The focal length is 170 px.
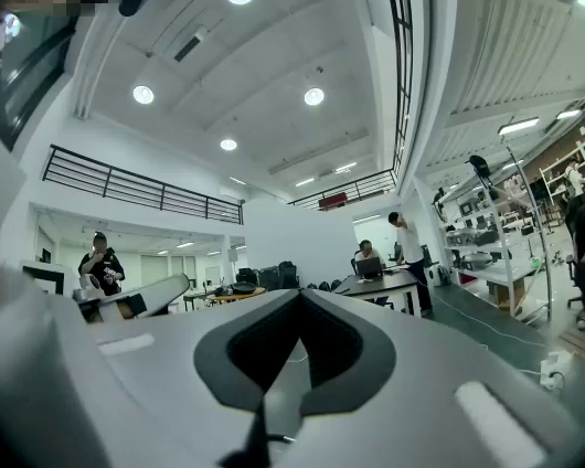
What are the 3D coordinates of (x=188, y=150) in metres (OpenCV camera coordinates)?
(-3.423, -2.562, 4.482)

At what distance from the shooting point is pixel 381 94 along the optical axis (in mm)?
2911

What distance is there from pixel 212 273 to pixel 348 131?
26.420 feet

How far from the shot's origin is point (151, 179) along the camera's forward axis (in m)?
3.427

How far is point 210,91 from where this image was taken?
3.203 metres

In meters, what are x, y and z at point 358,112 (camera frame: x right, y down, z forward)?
(2.191, -4.045, 4.396)

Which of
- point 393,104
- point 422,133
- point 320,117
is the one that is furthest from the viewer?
point 320,117

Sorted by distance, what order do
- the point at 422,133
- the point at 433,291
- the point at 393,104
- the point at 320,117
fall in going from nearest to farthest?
1. the point at 422,133
2. the point at 433,291
3. the point at 393,104
4. the point at 320,117

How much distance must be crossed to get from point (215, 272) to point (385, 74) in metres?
8.753

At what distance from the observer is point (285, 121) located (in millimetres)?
4702

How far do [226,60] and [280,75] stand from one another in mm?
1409

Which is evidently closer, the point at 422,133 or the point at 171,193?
the point at 422,133

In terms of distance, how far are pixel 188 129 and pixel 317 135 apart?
454.1 cm

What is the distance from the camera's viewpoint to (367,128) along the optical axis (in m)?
5.167

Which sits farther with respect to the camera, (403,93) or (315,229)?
(315,229)

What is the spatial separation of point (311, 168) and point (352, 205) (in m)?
3.468

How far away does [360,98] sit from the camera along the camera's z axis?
12.651 ft

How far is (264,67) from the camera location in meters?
2.835

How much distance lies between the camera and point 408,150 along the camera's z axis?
2.341 metres

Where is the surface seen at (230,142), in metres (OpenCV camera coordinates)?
(-1.845, -2.567, 4.207)

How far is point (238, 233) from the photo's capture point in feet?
18.311

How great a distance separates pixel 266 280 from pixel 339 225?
2485 mm

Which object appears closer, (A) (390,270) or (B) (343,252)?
(A) (390,270)
